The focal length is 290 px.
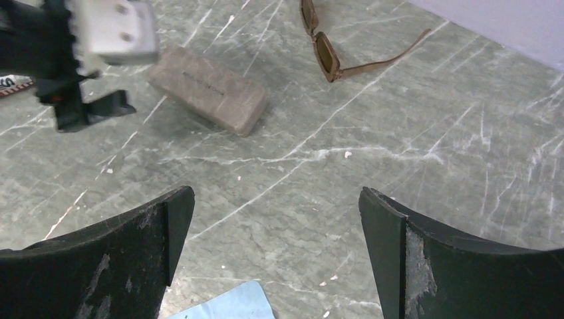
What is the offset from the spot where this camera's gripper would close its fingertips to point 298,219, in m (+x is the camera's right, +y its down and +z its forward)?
(0.020, 0.056, 0.201)

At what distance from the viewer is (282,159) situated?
37.4 centimetres

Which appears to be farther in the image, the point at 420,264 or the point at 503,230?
the point at 503,230

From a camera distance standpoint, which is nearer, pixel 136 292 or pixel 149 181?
pixel 136 292

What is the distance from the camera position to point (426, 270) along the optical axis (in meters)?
0.078

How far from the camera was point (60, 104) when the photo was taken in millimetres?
283

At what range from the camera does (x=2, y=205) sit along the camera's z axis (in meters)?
0.383

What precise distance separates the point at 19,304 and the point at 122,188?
362mm

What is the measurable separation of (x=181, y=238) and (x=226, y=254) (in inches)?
8.93

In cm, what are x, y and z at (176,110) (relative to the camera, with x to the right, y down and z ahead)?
(-15.6, -6.7, 40.5)

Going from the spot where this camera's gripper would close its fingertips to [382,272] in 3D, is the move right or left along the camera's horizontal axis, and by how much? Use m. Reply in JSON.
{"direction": "right", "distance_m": 0.044}

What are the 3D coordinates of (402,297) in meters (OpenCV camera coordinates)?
(0.038, 0.046, 0.095)

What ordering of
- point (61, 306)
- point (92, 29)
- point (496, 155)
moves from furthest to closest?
point (496, 155)
point (92, 29)
point (61, 306)

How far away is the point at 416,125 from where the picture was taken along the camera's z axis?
1.226 feet

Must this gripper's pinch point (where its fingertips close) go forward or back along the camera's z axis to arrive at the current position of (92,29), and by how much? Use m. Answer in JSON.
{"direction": "forward", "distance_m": 0.049}

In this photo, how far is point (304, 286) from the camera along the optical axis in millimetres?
329

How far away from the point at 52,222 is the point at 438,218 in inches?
19.17

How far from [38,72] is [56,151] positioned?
0.699 feet

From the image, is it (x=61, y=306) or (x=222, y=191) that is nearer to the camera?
(x=61, y=306)

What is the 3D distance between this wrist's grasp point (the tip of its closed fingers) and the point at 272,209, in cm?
21.2

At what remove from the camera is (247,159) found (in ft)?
1.238

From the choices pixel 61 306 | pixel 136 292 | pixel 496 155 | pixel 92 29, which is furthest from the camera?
pixel 496 155

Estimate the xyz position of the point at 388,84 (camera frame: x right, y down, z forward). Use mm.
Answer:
(138, -100, 393)

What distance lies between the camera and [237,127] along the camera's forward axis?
13.98 inches

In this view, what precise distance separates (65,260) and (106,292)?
0.020 m

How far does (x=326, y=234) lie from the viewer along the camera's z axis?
34.4cm

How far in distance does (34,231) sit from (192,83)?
28.1cm
